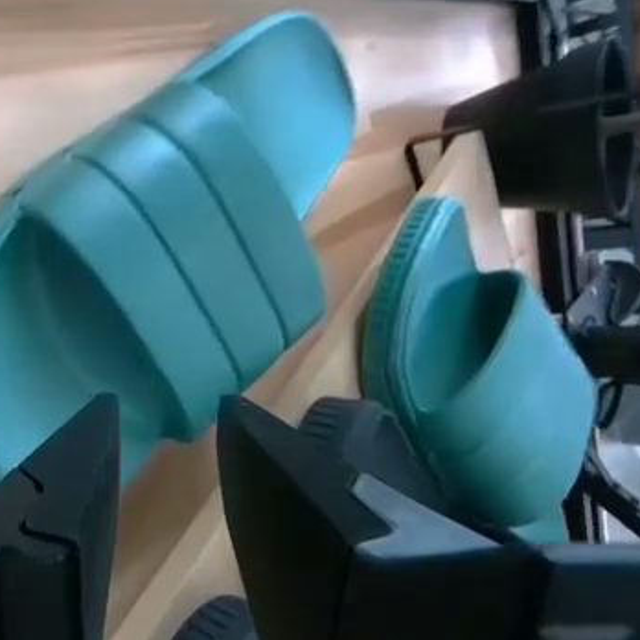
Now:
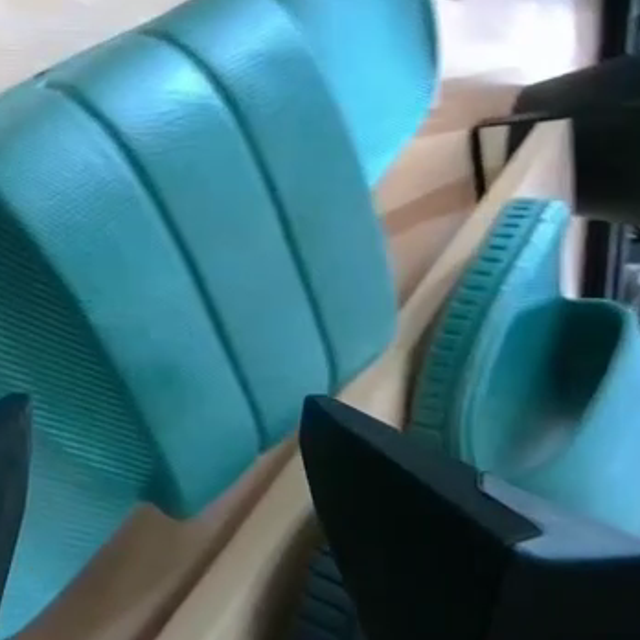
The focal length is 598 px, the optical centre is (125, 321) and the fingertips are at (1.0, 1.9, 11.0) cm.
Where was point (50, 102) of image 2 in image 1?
[77, 168]
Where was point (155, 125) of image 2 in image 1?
[146, 179]
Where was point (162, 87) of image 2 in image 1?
[147, 154]
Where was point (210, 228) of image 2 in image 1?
[189, 242]
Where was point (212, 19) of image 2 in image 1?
[171, 108]
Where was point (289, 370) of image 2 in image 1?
[254, 333]
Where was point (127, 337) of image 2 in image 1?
[144, 319]
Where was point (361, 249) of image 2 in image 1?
[294, 251]
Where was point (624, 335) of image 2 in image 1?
[520, 297]
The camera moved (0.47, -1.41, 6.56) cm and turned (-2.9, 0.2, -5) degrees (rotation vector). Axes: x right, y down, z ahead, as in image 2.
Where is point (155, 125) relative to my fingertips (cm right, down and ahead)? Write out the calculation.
In image 1: (146, 179)
Lens distortion: small
With the camera's turn undone = (146, 179) rotated by (2.9, -0.2, 5) degrees = (158, 149)
Disparity in y = 149 - 125 = 24 px
Pixels from centre = 149 - 321 = -172 px
Depth = (focal length * move down - pixels from centre * move ahead) / disparity = (598 * (-1.41) - (-172) * 6.56) / 24 = (-843.18 - (-1128.32)) / 24 = 285.14 / 24 = 11.9 cm
Right of the camera = (x - centre x) * depth / focal length = (155 - 125) * 11.9 / 598 = 0.6 cm
Down from the camera = (y - centre y) * depth / focal length = (125 - 321) * 11.9 / 598 = -3.9 cm
Offset = (right, down, depth) - fingertips = (0.6, -3.9, 11.9) - (1.0, 1.9, 11.0) = (-0.4, -5.8, 0.9) cm
Between the fingers? no
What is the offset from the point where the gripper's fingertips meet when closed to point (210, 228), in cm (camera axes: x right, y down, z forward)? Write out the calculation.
In image 1: (189, 242)
Lens distortion: small
With the camera's turn undone = (189, 242) rotated by (2.9, -0.2, 5) degrees = (195, 217)
Disparity in x = 195 - 210 = -15 px
Pixels from centre = 195 - 125 = 70 px
Depth = (focal length * move right - pixels from centre * move ahead) / disparity = (598 * 0.47 - 70 * 6.56) / (-15) = (281.06 - 459.2) / (-15) = -178.14 / (-15) = 11.9 cm
Right of the camera = (x - centre x) * depth / focal length = (210 - 125) * 11.9 / 598 = 1.7 cm
Down from the camera = (y - centre y) * depth / focal length = (228 - 321) * 11.9 / 598 = -1.9 cm
Offset = (right, down, depth) - fingertips = (1.7, -1.9, 11.9) - (1.0, 1.9, 11.0) = (0.7, -3.8, 0.9) cm
Between the fingers? no
